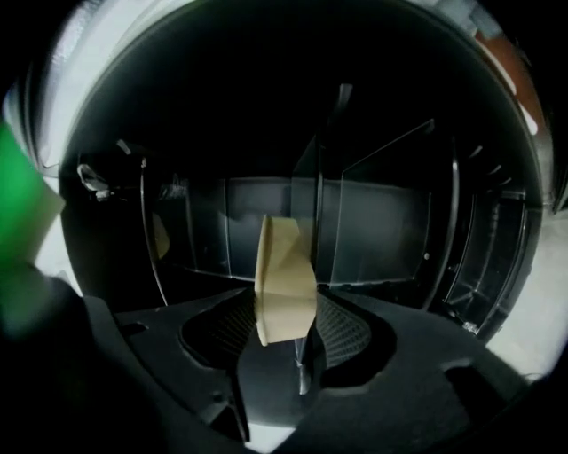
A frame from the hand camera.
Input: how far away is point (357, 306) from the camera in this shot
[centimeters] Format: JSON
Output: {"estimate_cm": 6.1}
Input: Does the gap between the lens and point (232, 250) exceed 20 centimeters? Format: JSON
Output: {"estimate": true}
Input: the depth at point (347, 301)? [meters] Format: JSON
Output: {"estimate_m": 0.068}
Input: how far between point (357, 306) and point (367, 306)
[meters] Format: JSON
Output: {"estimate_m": 0.006}
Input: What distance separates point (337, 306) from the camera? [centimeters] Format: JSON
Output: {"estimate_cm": 6.8}
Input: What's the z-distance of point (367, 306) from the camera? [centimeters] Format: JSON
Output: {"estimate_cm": 5.8}
